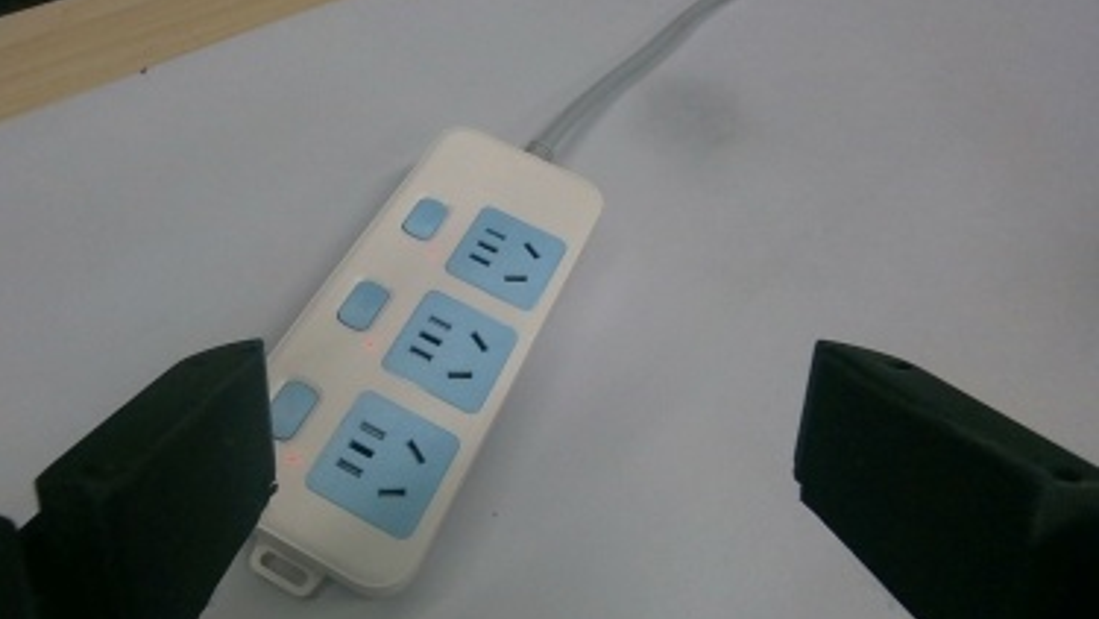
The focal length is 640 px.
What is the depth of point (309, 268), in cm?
24.7
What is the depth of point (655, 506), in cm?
22.0
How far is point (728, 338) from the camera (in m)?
0.26
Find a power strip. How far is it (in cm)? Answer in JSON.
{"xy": [394, 365], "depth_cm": 20.0}
